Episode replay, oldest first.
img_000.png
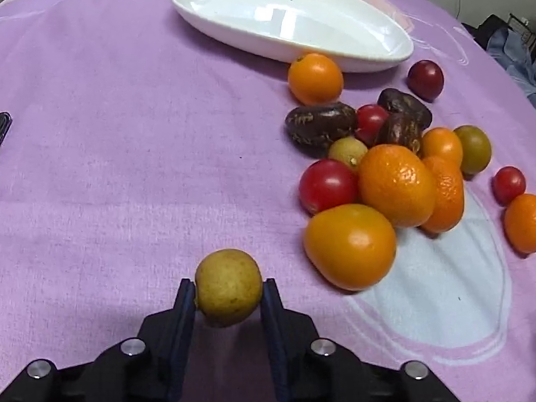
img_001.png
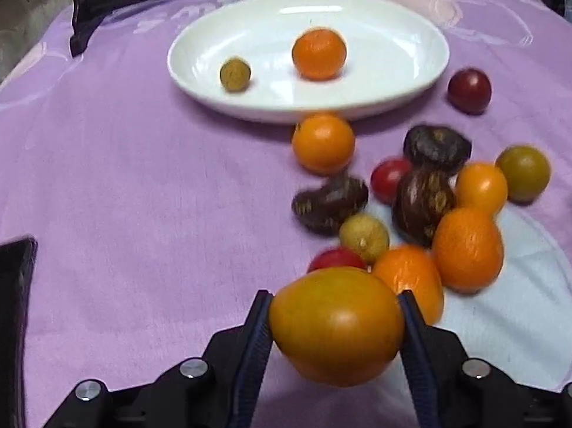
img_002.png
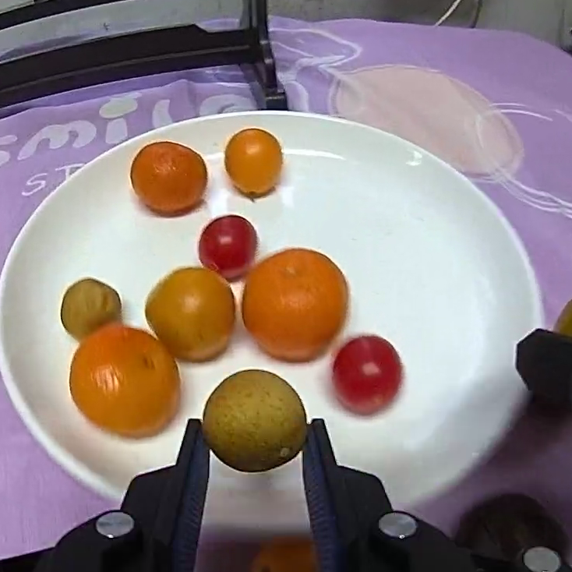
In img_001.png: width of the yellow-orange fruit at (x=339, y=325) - 0.037 m
